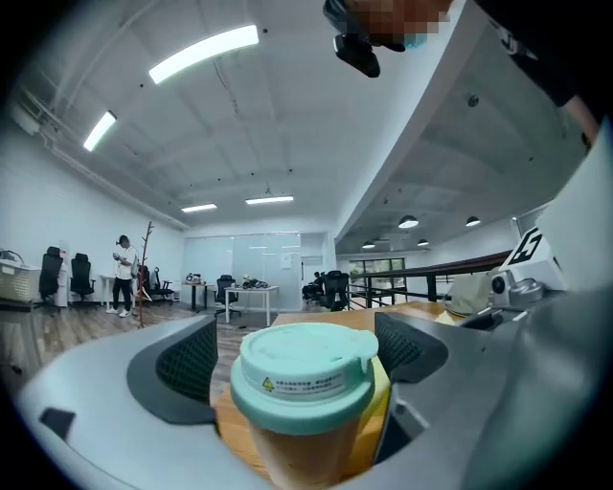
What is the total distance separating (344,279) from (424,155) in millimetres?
3656

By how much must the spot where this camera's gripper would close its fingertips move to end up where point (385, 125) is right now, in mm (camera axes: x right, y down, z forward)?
(877, -1355, 1070)

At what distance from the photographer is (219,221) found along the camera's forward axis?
4.712m

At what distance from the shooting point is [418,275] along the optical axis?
3.267 feet

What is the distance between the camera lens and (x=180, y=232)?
14.255 ft

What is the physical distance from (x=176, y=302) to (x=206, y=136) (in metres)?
4.875

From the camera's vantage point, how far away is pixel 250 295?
4110 mm

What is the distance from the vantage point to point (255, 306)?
403.6 centimetres

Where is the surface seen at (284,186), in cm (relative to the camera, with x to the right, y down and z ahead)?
(-58.2, -182.1, 422.6)

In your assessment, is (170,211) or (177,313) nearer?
(177,313)

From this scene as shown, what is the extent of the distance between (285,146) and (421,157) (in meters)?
3.367

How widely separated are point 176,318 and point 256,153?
4.062 metres

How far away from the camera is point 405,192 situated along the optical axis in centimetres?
413.1

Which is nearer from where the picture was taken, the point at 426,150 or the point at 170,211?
the point at 426,150

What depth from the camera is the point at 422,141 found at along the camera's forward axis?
7.406ft

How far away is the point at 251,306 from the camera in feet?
13.202

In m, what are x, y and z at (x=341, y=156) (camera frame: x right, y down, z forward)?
(0.873, -2.078, 3.006)

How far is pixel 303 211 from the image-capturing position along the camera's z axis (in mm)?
4725

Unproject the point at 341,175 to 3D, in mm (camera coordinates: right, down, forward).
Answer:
(915, -1709, 3272)

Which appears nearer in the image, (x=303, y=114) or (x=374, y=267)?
(x=303, y=114)

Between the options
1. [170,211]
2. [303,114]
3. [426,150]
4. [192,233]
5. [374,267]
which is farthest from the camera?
[374,267]

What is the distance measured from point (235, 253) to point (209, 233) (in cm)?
135.2

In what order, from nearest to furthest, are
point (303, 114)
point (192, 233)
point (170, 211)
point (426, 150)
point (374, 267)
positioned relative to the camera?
point (303, 114), point (426, 150), point (170, 211), point (192, 233), point (374, 267)

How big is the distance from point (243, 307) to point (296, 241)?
2572mm

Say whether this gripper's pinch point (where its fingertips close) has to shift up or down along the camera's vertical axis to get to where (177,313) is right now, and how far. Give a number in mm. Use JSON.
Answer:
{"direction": "down", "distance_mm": 1606}

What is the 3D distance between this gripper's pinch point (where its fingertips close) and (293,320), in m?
0.713

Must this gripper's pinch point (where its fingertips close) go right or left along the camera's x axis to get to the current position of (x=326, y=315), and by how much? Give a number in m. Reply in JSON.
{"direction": "right", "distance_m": 0.122}
